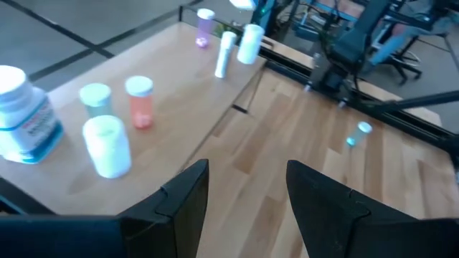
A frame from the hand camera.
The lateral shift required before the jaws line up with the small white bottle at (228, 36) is 1.5 centimeters to the left.
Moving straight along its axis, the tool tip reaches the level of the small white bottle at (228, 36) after 25.9 centimeters.
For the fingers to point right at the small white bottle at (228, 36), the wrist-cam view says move up.
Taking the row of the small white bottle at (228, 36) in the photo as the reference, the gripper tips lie below it.
